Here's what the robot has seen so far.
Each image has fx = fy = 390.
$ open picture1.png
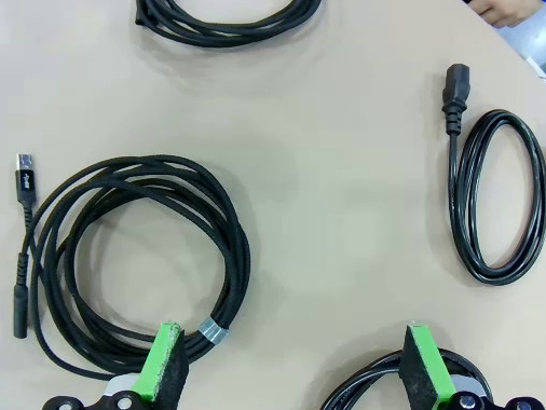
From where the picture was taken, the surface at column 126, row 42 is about 26.3 centimetres away.
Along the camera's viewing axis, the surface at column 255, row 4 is 28.1 centimetres out.
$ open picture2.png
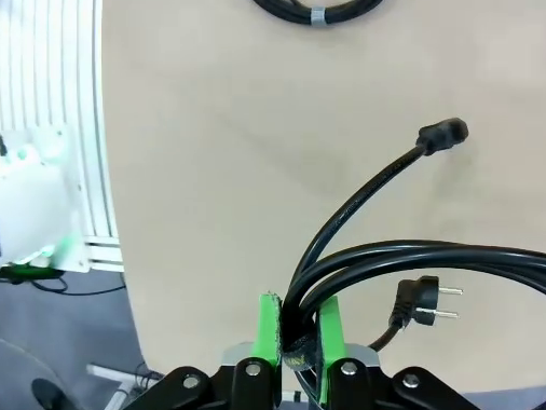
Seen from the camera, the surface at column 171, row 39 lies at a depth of 33.0 centimetres.
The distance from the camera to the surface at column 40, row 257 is 59.1 centimetres.
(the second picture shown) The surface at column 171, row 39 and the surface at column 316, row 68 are 13.5 centimetres apart.
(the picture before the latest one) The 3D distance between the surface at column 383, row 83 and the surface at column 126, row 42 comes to 19.6 centimetres.
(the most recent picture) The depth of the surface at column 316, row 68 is 31.9 centimetres.
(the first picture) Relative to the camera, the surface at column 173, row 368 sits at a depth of 11.7 centimetres.
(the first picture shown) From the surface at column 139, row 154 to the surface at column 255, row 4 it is 14.7 centimetres.
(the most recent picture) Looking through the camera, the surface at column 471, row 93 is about 30.2 centimetres away.
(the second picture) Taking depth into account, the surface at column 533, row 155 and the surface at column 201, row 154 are 31.2 centimetres apart.
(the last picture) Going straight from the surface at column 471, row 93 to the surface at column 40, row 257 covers 66.6 centimetres.
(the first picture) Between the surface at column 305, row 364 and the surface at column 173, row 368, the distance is 14.6 centimetres.
